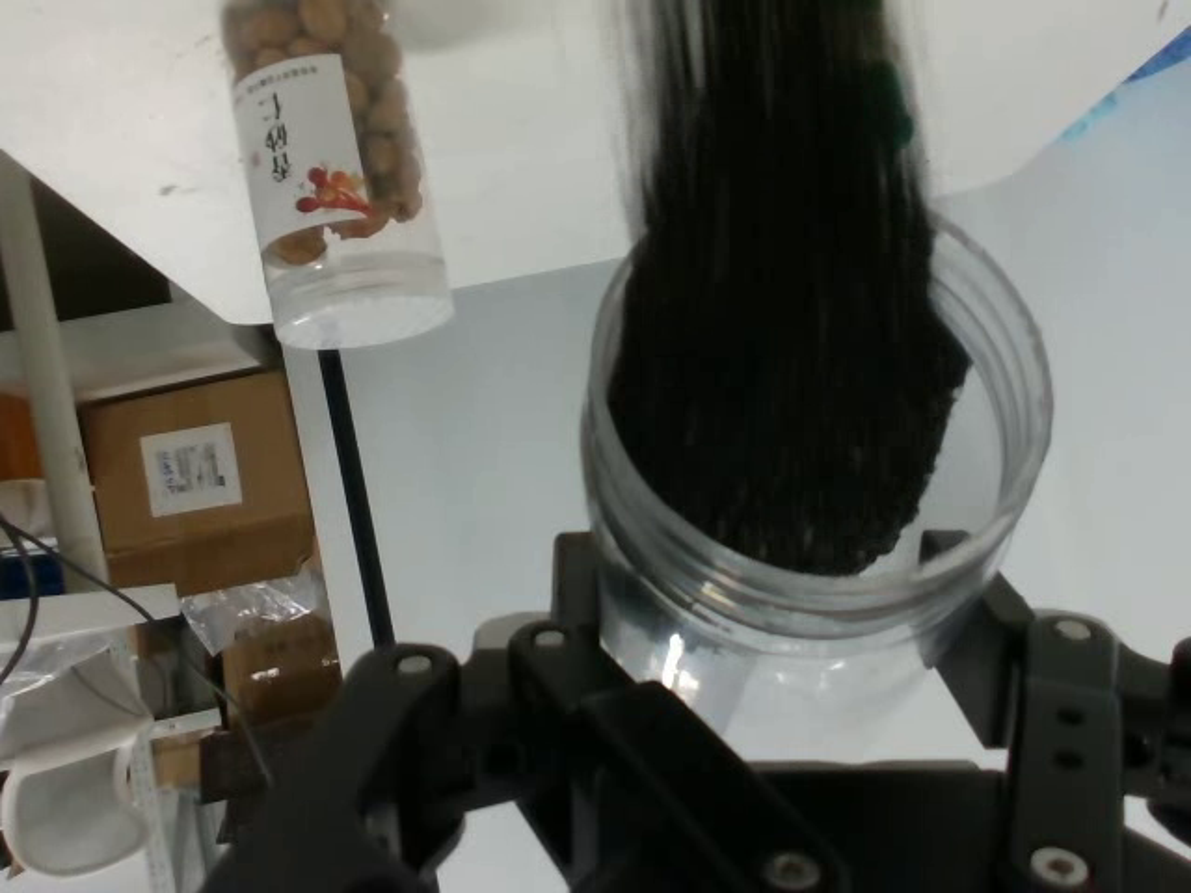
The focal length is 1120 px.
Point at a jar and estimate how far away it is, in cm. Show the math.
Pixel: (321, 97)
Opposite edges: (248, 183), (419, 149)
Apparent size = sqrt((419 - 248)^2 + (183 - 149)^2) = 174 px
Actual size: about 6.1 cm
Distance from the camera = focal length * actual size / apparent size = 1120 * 6.1 / 174 = 39.3 cm
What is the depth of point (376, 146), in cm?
39.3
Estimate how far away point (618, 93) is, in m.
0.545
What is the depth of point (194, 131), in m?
0.491
